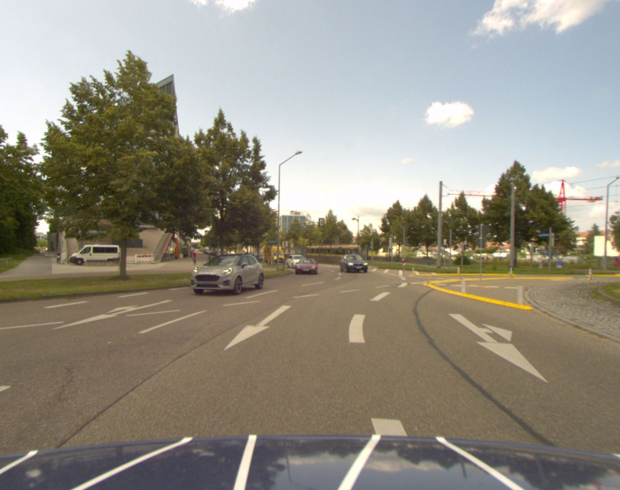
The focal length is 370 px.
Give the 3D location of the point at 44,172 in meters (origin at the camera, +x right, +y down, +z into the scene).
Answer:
(-13.27, -3.60, 16.43)

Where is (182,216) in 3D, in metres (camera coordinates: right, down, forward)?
(-7.63, -1.69, 20.57)

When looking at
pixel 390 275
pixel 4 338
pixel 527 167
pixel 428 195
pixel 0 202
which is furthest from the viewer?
pixel 428 195

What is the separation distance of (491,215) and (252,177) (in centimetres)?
4058

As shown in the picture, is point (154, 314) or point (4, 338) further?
point (154, 314)

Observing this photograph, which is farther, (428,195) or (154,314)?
(428,195)

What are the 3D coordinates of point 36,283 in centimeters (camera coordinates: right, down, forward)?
(-1410, 199, 1675)

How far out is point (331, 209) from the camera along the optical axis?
59357mm

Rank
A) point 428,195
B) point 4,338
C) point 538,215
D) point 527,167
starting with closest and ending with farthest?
point 4,338
point 538,215
point 527,167
point 428,195

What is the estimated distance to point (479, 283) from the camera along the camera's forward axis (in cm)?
2187

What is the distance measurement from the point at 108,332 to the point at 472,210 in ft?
214

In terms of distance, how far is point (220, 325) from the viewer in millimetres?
8152

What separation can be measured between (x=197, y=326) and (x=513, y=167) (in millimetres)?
59439

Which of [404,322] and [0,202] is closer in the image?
[404,322]

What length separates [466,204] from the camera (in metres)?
65.9

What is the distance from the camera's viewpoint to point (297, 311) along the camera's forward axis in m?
10.4

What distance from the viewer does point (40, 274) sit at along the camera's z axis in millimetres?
22525

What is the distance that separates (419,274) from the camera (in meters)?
31.1

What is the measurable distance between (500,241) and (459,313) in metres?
55.9

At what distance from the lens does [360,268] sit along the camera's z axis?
3341cm

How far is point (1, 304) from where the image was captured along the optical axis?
9974 mm

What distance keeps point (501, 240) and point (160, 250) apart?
4948 centimetres

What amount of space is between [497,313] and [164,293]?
38.2 feet
